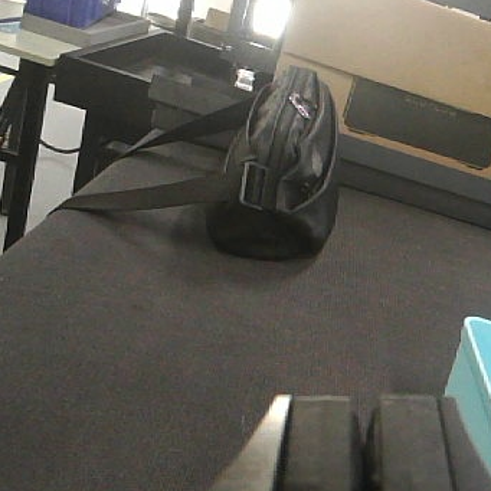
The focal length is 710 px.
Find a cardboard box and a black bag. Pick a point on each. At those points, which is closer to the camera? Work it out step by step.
Cardboard box: pixel (442, 85), depth ~ 103.6 cm
Black bag: pixel (272, 199), depth ~ 70.5 cm
Compare the depths: 70.5 < 103.6
Closer: black bag
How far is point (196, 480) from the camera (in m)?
0.437
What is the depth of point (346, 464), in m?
0.097
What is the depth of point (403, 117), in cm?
105.1
